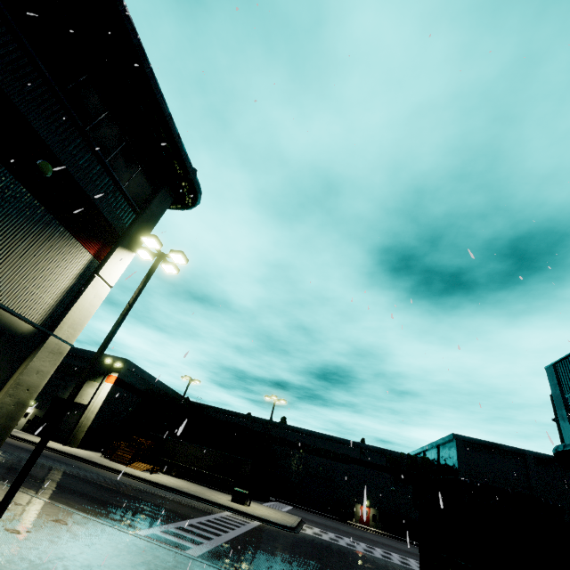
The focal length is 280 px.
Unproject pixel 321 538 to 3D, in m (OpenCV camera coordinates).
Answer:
(2.98, 20.42, 22.97)

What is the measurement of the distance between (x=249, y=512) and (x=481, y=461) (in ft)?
139

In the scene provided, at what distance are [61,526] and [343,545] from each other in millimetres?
22133

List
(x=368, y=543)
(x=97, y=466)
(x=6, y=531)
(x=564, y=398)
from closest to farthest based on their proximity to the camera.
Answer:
(x=6, y=531)
(x=564, y=398)
(x=97, y=466)
(x=368, y=543)

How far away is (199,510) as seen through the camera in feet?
64.2

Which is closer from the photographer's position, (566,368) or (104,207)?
(104,207)

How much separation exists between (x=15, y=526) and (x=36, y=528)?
0.55 meters

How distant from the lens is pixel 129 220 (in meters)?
12.1

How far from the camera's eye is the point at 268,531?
64.1 ft

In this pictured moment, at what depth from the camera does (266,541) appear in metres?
16.4

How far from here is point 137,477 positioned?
81.7 feet

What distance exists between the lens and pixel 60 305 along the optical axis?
9711mm

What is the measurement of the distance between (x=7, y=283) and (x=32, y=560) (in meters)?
6.93

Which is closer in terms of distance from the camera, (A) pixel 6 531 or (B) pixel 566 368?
(A) pixel 6 531

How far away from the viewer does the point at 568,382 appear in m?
20.5

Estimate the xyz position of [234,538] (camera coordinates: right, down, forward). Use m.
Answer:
(-2.66, 13.41, 15.09)

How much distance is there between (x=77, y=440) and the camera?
33281 mm

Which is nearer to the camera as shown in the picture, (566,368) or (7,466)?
(7,466)

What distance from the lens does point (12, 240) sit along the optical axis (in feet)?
26.7

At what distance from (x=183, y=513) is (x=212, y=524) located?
2.01 meters

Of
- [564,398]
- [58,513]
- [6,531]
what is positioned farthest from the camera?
[564,398]

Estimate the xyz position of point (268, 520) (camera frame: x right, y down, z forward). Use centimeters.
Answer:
(-128, 1834, 2219)

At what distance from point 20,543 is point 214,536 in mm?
9820
